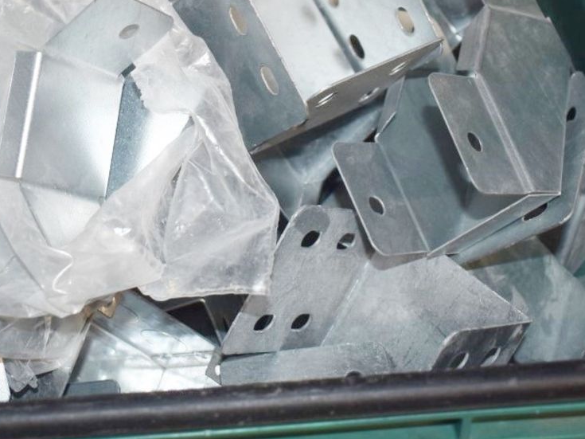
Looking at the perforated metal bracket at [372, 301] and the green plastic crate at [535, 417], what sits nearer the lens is the green plastic crate.
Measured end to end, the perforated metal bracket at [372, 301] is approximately 4.2 inches.
